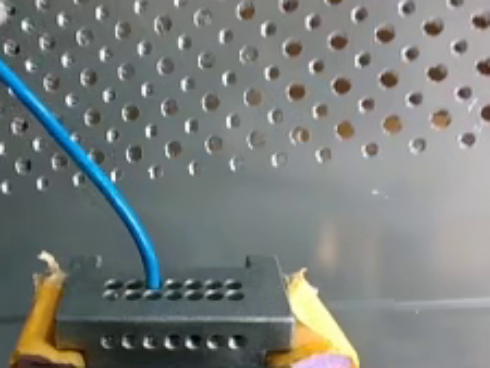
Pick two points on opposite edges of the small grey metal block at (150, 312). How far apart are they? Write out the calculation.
True span ≈ 3.9 cm
Edge pixels: (59, 312), (290, 312)
Apparent span = 290 − 59 = 231 px
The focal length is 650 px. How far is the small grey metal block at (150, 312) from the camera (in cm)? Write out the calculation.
Depth = focal length × true span / apparent span = 650 × 3.9 / 231 = 11.0 cm
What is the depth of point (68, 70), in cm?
32.9
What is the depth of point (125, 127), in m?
0.323
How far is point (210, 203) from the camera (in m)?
0.314
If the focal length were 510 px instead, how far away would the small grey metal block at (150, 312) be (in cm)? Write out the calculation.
Depth = focal length × true span / apparent span = 510 × 3.9 / 231 = 8.6 cm
